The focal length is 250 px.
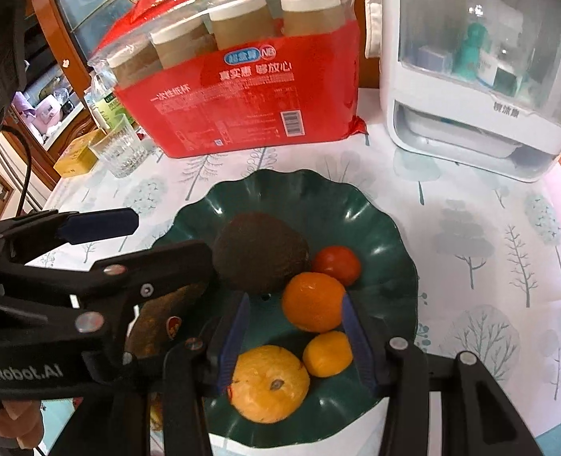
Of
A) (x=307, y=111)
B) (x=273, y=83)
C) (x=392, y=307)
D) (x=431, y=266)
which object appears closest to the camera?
(x=392, y=307)

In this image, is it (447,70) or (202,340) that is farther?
(447,70)

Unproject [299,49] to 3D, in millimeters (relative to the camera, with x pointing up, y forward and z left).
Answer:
(160, 177, -14)

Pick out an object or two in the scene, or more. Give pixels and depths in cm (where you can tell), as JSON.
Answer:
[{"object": "dark avocado", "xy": [260, 252], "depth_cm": 17.0}, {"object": "yellow box", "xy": [76, 157]}, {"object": "glass tumbler", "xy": [120, 149]}, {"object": "white cabinet appliance", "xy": [482, 89], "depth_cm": 13.8}, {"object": "brown banana", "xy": [162, 318], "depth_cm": 16.7}, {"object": "dark green scalloped plate", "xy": [374, 213], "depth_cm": 19.8}]

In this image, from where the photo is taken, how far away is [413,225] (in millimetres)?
210

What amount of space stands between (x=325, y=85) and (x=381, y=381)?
0.810 feet

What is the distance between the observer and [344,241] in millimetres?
206

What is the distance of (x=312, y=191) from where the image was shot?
228 millimetres

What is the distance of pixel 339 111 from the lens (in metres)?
0.25

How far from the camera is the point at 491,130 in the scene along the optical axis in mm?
161

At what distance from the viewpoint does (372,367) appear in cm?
6.5

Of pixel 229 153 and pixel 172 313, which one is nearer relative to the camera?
pixel 172 313

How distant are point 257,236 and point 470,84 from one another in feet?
0.77

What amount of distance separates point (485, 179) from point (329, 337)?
265 millimetres

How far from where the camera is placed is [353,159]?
0.27 meters

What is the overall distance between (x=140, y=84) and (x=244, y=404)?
0.31m

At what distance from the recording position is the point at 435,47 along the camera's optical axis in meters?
0.18

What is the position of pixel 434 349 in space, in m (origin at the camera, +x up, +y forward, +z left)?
(-0.097, 0.149, -0.122)
